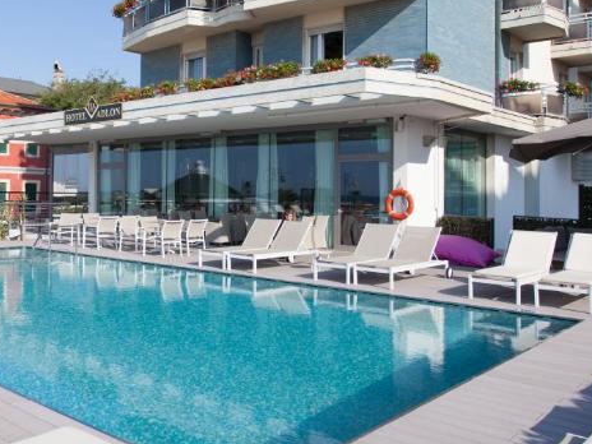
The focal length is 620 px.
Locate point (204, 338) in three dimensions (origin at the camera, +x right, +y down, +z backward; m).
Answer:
(-1.07, 1.35, -7.13)

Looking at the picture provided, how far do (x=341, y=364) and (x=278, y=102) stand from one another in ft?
22.2

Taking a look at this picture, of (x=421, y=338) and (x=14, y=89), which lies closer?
(x=421, y=338)

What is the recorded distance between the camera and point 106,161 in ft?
62.5

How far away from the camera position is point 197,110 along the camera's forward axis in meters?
13.4

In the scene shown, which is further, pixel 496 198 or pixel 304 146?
pixel 496 198

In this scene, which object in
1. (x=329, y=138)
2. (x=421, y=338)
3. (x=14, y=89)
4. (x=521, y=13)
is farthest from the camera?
(x=14, y=89)

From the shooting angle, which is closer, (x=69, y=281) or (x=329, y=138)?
(x=69, y=281)

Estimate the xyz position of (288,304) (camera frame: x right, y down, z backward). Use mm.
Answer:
(-153, 1202, -9252)

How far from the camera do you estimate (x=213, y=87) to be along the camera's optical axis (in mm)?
14743

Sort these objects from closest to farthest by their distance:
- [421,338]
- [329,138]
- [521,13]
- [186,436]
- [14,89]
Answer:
[186,436]
[421,338]
[329,138]
[521,13]
[14,89]

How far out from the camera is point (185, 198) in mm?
16700

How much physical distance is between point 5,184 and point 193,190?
48.3 feet

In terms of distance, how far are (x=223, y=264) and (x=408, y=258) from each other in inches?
137

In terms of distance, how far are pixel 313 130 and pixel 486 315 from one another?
698 centimetres

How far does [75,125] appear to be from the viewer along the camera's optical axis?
1577cm

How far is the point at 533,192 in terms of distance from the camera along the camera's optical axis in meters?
19.7

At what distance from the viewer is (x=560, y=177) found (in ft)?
69.8

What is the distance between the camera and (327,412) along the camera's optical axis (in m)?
4.98

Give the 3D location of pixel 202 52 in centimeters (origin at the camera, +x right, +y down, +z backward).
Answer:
(-280, -498, -1800)

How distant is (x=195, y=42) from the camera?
1805cm

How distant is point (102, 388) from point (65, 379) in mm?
426

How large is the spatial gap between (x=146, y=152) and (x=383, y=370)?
13122mm
